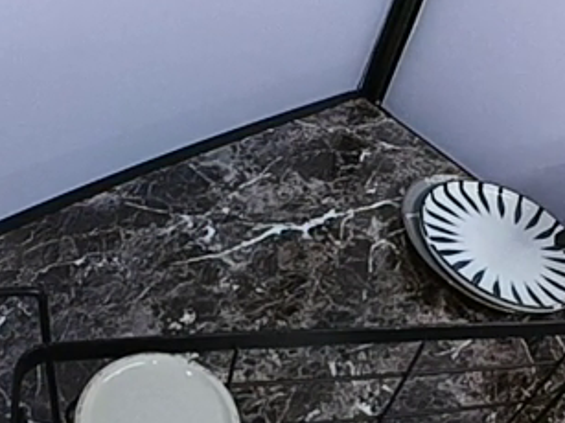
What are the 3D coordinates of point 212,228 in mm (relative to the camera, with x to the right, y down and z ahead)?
(-67, 16, 602)

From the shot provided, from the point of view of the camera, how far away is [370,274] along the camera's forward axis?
23.98 inches

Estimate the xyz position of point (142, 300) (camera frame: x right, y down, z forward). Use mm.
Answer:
(-118, 74, 519)

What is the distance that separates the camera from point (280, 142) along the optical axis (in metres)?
0.740

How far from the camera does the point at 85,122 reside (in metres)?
0.580

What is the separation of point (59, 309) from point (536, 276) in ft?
1.567

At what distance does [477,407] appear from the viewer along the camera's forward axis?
0.514 metres

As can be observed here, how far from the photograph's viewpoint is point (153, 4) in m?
0.554

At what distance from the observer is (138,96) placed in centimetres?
61.4

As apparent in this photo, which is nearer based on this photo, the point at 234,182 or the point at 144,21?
the point at 144,21

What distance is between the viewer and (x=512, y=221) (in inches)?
27.83

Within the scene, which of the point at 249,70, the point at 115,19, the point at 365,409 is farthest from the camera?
the point at 249,70

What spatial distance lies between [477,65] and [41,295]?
0.627 m

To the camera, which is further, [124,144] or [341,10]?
[341,10]

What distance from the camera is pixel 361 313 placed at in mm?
568

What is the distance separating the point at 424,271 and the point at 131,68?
0.352 meters

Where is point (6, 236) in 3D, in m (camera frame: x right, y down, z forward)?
(-0.249, 0.017, 0.534)

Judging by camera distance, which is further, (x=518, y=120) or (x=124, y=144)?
(x=518, y=120)

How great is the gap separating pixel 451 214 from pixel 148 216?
13.00 inches

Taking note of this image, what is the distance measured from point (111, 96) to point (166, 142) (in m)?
0.114

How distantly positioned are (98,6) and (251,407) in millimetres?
357

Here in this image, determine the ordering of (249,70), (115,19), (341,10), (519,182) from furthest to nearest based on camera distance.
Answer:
(519,182), (341,10), (249,70), (115,19)

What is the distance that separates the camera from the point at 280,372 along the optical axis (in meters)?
0.498
